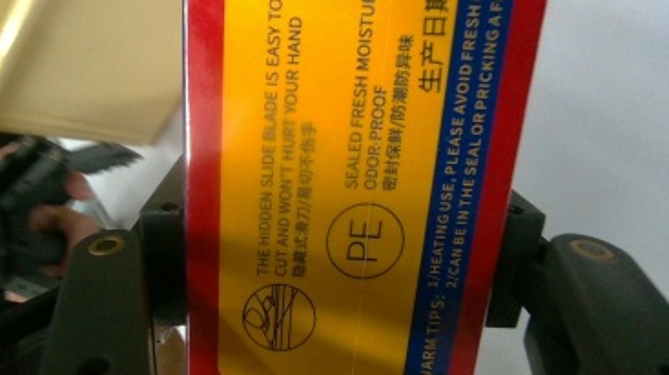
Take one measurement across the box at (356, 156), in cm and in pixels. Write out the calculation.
Physical size ≈ 5.3 cm
Edges: (188, 156), (514, 156)
Apparent size = 514 − 188 = 326 px
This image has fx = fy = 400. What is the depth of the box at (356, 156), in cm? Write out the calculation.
Depth = focal length × physical size ÷ apparent size = 400 × 5.3 ÷ 326 = 6.5 cm
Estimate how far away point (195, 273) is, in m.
0.071
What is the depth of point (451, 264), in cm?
6.9
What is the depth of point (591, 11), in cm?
20.8
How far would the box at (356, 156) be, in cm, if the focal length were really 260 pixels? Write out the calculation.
Depth = focal length × physical size ÷ apparent size = 260 × 5.3 ÷ 326 = 4.2 cm
